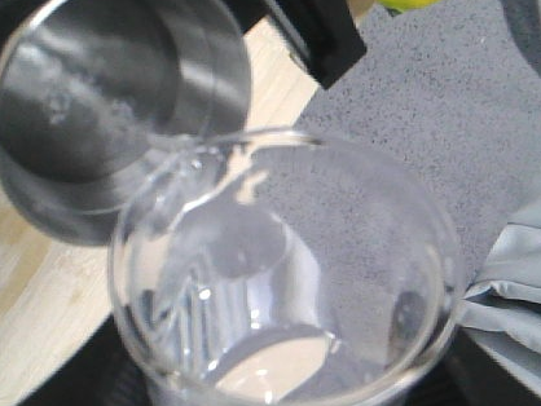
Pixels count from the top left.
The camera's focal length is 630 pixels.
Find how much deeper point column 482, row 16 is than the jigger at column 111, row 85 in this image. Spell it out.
Three hundred thirty-seven millimetres
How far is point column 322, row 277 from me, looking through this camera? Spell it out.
One hundred twenty-eight millimetres
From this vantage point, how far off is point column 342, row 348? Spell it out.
One hundred twelve millimetres
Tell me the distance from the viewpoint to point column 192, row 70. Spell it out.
One hundred seventeen millimetres
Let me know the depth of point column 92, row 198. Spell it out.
One hundred nineteen millimetres
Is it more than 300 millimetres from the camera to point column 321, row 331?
No
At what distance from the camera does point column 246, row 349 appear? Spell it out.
One hundred thirty millimetres
